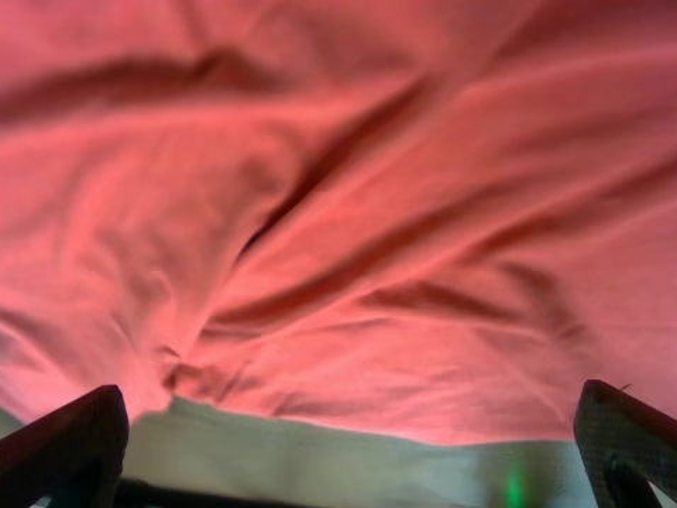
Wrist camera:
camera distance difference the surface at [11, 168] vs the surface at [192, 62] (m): 0.073
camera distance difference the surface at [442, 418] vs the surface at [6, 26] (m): 0.083
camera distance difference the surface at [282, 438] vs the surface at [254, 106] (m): 0.174
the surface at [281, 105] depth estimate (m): 0.190
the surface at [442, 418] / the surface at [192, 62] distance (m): 0.243
